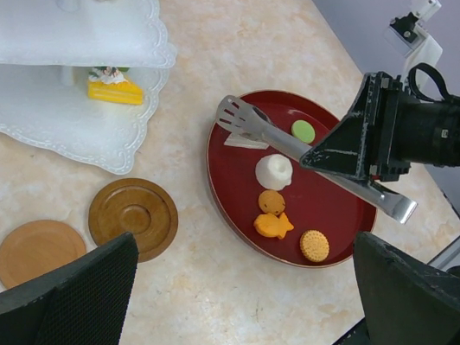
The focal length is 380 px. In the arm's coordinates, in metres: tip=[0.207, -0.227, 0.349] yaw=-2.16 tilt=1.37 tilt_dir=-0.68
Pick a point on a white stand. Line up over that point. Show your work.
White stand: at (28, 115)
Going straight down, the gripper lands at: (129, 335)
Gap right in the image ≈ -0.162 m
Gap up in the image ≈ 0.250 m
Image right, in the arm's axes = (cos(yaw), sin(yaw)) = (cos(-2.16), sin(-2.16)) = (-0.556, -0.831)
Image up, in the arm's axes = (-sin(yaw), cos(yaw)) = (0.831, -0.556)
Move = gap right · image right + gap up · image up = -0.162 · (-0.556, -0.831) + 0.250 · (0.831, -0.556) = (0.298, -0.004) m
Target = tip + move = (0.207, -0.227) + (0.298, -0.004) = (0.505, -0.231) m
Length of the move = √(0.298² + (-0.004)²) = 0.298 m
Lined up before the move (within 0.02 m)? 0.298 ≥ 0.02, so no
